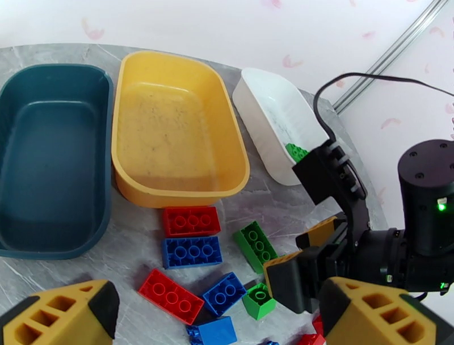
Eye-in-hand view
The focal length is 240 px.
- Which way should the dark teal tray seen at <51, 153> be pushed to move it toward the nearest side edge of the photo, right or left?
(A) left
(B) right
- A
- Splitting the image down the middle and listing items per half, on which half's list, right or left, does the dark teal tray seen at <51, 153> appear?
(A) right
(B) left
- B
